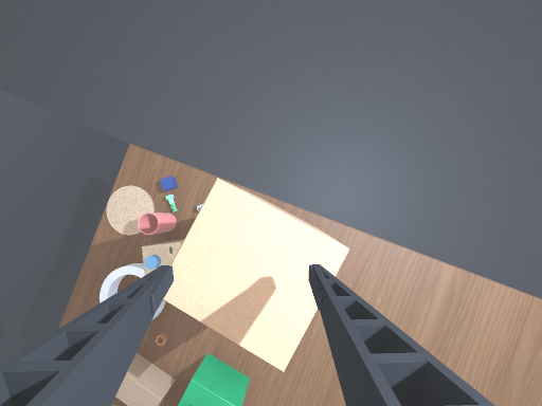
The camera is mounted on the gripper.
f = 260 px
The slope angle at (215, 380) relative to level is 90°.
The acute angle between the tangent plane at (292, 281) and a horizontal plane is 0°.
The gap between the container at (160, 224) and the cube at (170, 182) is 0.037 m.
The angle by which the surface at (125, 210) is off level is 0°.
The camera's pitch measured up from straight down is 6°.
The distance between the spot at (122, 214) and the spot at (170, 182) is 0.110 m.
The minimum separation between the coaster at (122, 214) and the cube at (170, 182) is 0.032 m.
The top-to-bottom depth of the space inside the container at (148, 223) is 0.051 m.
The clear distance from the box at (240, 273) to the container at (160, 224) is 0.112 m.
